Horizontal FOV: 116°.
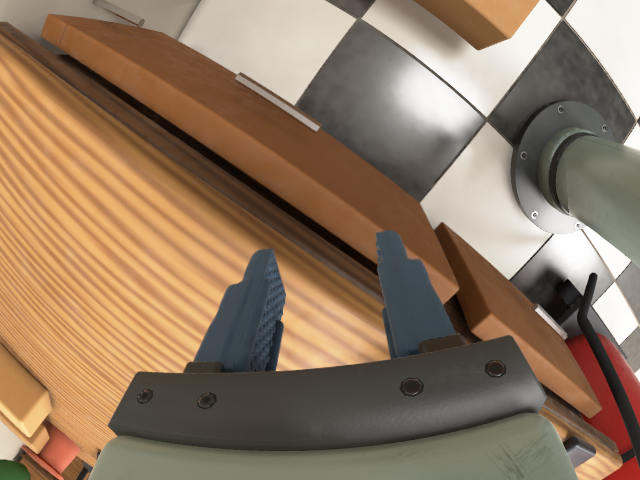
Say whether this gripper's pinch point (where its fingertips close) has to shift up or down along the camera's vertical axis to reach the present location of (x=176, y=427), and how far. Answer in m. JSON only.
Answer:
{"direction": "down", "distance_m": 0.027}

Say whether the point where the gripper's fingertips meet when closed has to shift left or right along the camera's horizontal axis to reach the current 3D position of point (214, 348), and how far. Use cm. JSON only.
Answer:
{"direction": "left", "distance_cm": 3.6}

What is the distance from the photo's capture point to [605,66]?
0.671 m

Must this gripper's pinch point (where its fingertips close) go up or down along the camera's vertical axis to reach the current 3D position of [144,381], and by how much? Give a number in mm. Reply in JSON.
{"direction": "down", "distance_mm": 24}

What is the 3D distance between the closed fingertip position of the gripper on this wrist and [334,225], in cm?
28.6

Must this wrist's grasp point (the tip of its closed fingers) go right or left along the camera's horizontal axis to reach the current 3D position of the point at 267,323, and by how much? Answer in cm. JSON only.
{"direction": "left", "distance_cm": 2.5}

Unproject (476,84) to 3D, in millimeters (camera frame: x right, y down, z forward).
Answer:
(481, -478, 813)

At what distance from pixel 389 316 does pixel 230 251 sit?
7.79 inches

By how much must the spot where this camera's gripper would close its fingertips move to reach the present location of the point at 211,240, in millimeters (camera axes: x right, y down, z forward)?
(-98, -12, 110)

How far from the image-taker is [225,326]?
99 mm

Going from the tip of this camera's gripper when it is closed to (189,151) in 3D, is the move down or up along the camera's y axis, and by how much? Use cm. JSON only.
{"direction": "up", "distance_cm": 10.6}

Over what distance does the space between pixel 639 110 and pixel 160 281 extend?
153.7 cm

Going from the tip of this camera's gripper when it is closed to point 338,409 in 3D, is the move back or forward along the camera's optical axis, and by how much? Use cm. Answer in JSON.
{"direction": "back", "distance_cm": 9.9}

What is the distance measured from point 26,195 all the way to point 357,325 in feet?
1.410

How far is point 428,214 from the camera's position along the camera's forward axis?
3.323ft

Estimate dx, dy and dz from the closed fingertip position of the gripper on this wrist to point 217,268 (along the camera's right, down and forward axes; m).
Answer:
(-0.096, 0.013, 0.122)

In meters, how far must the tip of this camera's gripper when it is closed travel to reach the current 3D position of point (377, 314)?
0.156

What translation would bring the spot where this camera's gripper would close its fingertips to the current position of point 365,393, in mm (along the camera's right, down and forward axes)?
(5, 18, -97)

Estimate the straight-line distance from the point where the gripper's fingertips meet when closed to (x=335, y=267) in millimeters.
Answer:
164

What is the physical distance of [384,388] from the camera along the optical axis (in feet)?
0.186
